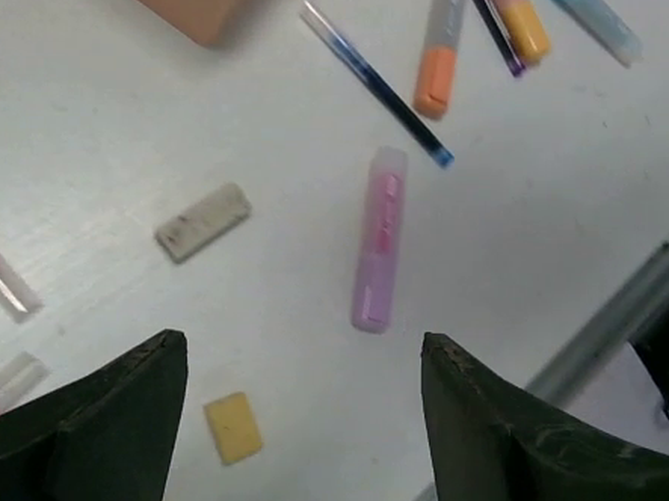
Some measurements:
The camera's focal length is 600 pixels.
nearer item, the surface at (556, 172) vs the surface at (580, 429): The surface at (580, 429).
lens-to-purple highlighter at (376, 239) distance: 37.2 centimeters.
the surface at (613, 362) depth: 43.3 centimeters.
distance from the purple highlighter at (376, 239) to the surface at (580, 429): 28.9 centimeters.
camera range to the surface at (597, 368): 42.7 centimeters.
